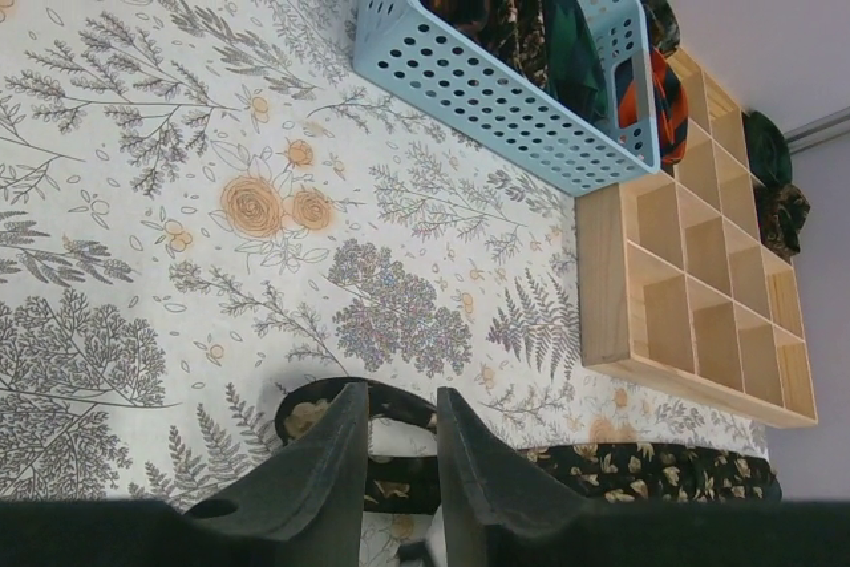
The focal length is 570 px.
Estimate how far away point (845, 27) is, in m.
0.676
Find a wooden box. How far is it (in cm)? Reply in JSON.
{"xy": [670, 345], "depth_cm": 57.6}
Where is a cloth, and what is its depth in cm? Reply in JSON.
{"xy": [623, 472], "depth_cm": 51.8}
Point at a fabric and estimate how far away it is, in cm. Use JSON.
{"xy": [780, 199], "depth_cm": 78.0}
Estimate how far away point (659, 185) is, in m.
0.618
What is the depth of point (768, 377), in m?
0.687
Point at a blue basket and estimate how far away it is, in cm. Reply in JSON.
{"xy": [416, 56], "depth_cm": 39.5}
